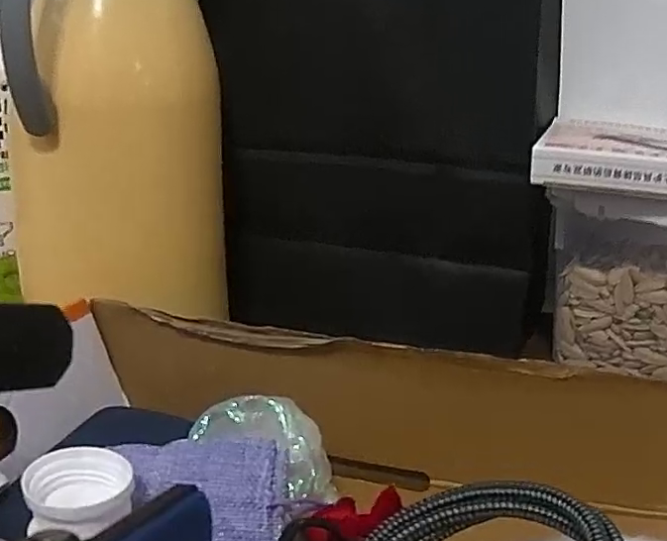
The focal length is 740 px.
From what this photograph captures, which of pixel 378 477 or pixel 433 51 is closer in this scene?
pixel 378 477

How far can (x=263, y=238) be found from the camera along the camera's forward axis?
0.531m

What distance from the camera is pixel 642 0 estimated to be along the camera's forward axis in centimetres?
48.6

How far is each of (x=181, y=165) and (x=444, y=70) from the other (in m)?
0.171

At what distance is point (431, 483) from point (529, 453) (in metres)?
0.050

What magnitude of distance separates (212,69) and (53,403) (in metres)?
0.218

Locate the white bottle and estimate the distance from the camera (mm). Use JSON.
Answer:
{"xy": [76, 490], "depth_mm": 236}

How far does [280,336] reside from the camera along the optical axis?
34.6 cm

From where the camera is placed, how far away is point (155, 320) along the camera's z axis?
36.9 centimetres

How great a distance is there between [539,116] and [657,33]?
0.147m

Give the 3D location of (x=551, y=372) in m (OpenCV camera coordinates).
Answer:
(0.091, 0.043, 0.299)

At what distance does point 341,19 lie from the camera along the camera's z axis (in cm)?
47.3

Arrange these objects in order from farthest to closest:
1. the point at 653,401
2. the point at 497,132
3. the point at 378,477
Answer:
the point at 497,132
the point at 378,477
the point at 653,401

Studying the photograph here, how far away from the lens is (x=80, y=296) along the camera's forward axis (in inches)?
16.48

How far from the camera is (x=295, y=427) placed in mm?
276

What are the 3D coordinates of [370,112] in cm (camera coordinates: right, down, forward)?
(2.2, -10.4, 47.8)

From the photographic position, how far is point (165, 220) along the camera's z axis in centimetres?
42.4

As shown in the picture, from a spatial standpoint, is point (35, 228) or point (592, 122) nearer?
point (35, 228)
